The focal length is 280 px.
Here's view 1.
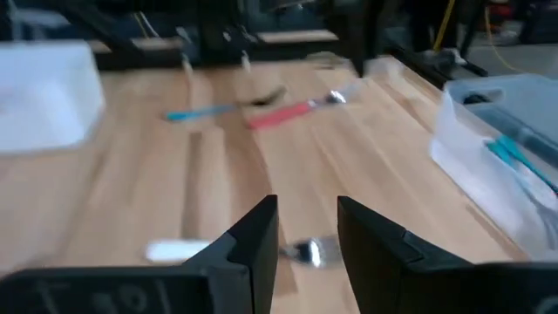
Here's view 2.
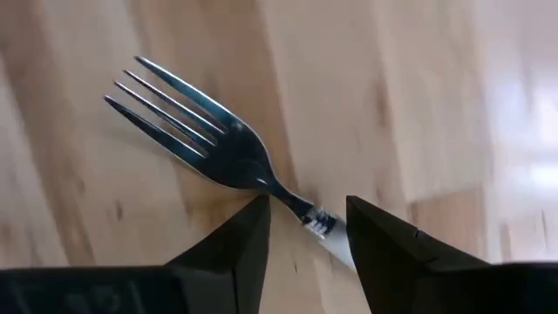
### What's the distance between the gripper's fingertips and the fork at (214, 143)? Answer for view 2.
About 1.7 inches.

